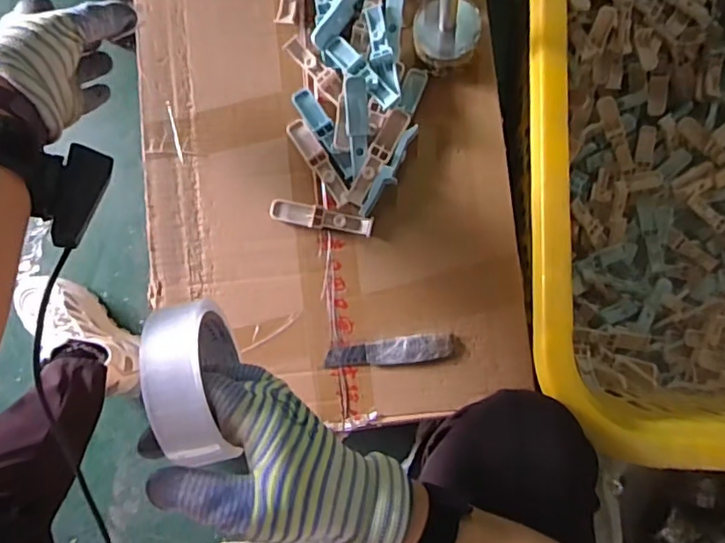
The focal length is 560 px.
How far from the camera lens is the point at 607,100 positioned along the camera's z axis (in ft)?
2.18

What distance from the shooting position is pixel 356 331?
20.85 inches

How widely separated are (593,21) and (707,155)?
0.729ft

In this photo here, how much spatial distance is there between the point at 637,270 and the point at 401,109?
15.59 inches

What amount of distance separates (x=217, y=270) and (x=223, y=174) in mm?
96

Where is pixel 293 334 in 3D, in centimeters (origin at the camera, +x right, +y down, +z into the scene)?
(-6.6, 6.1, 53.5)

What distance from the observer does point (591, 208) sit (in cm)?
68.8

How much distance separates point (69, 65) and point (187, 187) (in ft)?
0.56

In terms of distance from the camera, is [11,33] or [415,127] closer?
[11,33]

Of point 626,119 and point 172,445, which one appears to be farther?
point 626,119

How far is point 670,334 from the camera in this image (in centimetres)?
65.6

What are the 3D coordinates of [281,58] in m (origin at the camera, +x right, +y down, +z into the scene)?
(-0.081, -0.214, 0.558)

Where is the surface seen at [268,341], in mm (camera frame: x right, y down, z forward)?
(-90, 67, 534)

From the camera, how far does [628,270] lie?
713 millimetres

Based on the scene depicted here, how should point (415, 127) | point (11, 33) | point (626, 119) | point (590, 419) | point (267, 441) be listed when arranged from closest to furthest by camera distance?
point (267, 441)
point (11, 33)
point (590, 419)
point (415, 127)
point (626, 119)

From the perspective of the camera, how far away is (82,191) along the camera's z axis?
39.7 centimetres

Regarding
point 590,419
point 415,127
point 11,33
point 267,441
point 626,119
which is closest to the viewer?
point 267,441

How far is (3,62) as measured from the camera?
35.8cm

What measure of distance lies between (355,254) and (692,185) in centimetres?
46.5

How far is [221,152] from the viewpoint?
1.831 ft

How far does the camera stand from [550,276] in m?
0.46

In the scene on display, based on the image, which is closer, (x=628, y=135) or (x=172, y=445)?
(x=172, y=445)

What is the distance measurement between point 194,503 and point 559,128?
0.40m
